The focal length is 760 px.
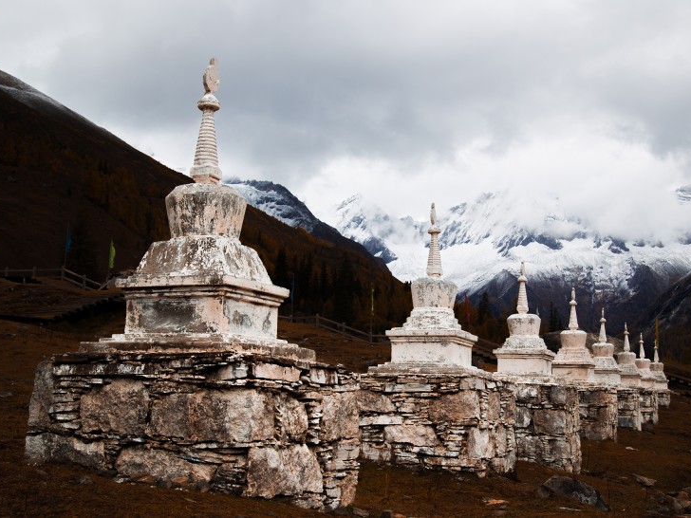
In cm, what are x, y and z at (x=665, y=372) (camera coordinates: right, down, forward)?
(2651, 939, 6270)

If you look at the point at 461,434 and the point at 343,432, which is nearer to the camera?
the point at 343,432

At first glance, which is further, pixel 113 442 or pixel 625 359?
pixel 625 359

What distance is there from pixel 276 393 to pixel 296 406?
46 cm

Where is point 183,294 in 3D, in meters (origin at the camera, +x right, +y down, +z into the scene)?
(-1.87, 0.41, 8.87)

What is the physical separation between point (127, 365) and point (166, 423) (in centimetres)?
80

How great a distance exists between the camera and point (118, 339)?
9.01 metres

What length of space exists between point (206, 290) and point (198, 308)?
0.24 m

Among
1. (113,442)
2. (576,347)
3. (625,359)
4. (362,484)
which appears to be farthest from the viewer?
(625,359)

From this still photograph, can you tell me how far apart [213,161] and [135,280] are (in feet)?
6.15

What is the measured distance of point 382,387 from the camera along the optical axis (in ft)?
50.0

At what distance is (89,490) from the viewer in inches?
292

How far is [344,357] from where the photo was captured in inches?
1521

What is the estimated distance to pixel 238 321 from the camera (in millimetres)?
8972

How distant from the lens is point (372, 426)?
49.8 feet

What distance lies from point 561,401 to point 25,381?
13495 millimetres

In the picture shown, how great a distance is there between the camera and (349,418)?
1008cm

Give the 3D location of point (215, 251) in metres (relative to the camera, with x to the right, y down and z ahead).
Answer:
(-1.53, -0.08, 9.08)

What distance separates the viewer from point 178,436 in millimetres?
8201

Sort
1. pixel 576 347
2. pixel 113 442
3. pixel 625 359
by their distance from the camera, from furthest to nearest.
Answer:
pixel 625 359 → pixel 576 347 → pixel 113 442

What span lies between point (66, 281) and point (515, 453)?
42.0 metres

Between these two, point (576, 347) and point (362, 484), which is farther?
point (576, 347)

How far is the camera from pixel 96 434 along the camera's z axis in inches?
339
